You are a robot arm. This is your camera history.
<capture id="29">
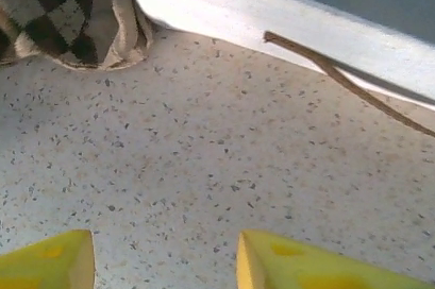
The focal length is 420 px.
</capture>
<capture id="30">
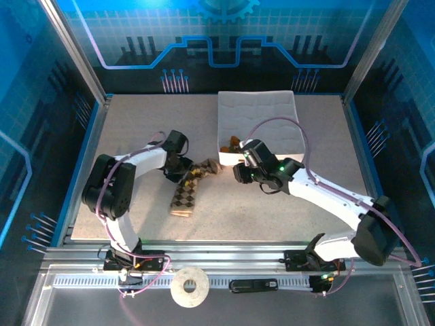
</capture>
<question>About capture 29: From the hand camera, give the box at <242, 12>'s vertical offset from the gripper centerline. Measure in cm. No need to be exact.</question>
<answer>up by 3</answer>
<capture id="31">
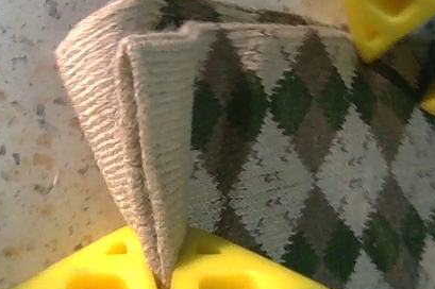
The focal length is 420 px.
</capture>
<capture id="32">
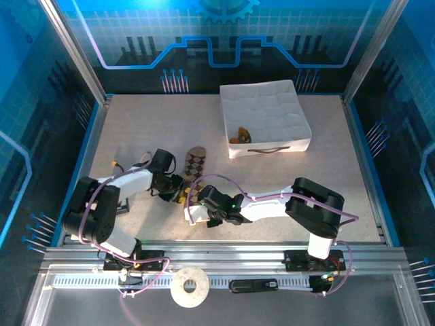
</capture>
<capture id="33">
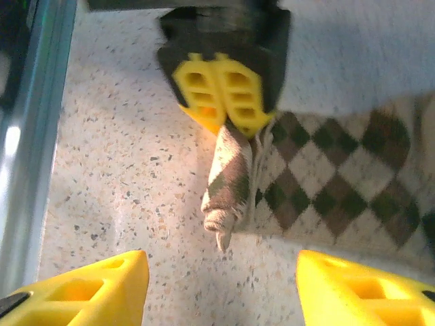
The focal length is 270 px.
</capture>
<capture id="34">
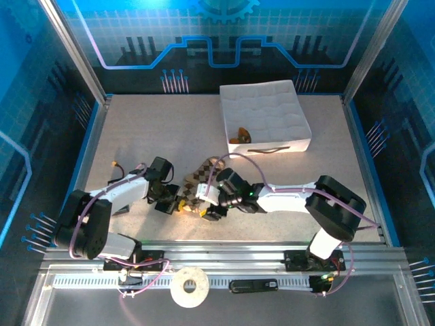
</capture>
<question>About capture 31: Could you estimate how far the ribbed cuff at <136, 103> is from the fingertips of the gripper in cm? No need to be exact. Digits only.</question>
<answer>4</answer>
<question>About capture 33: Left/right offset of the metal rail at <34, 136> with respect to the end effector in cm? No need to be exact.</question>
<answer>left by 13</answer>
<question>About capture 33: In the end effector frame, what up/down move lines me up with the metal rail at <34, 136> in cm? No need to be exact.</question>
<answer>up by 1</answer>
